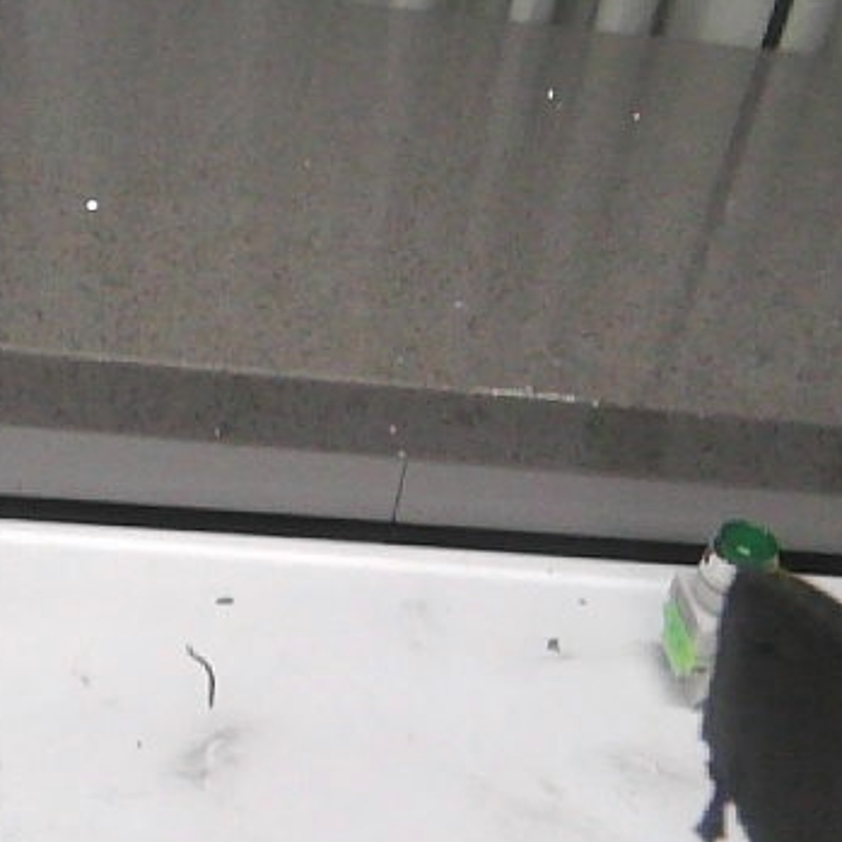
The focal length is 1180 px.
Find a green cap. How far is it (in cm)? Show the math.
Pixel: (741, 544)
Opposite edges: (715, 539), (777, 547)
Size in pixels = sqrt((777 - 715)^2 + (547 - 539)^2) = 63 px
Real size ≈ 2.4 cm
Distance = focal length * real size / size in pixels = 1180 * 2.4 / 63 = 45.0 cm
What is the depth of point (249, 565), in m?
0.548
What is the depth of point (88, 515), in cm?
56.5
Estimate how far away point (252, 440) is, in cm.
53.6
